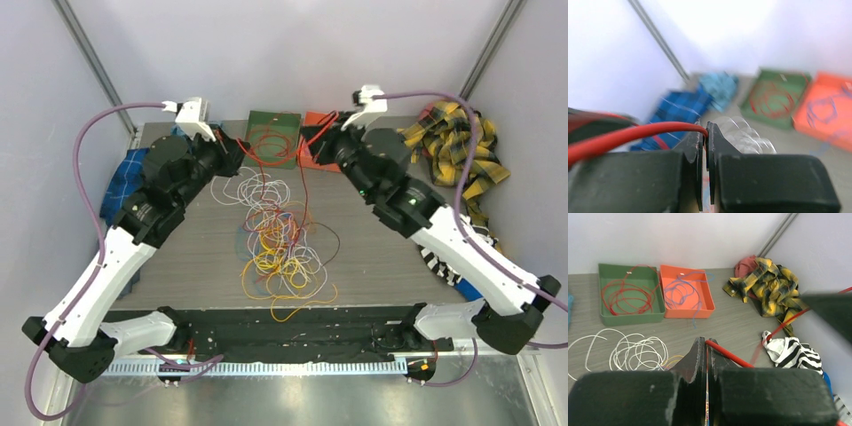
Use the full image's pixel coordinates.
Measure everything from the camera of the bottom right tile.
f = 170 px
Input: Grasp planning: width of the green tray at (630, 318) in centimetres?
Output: 19.4 cm
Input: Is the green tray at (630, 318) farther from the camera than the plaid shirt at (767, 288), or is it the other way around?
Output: The plaid shirt
